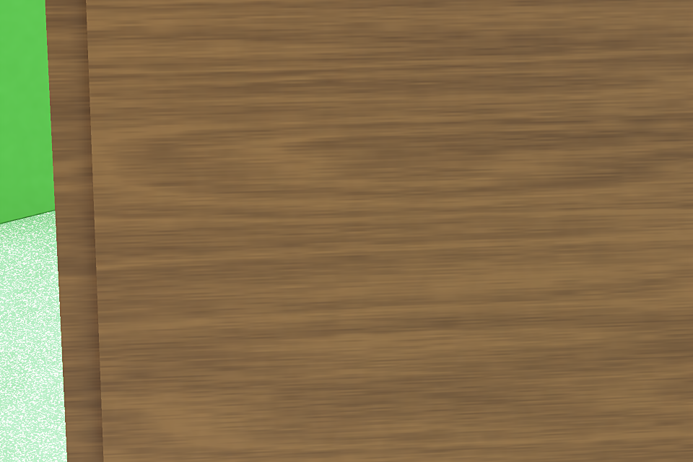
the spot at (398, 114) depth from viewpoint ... 35 cm
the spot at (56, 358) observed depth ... 251 cm
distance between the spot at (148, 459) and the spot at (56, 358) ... 216 cm
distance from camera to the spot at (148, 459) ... 38 cm
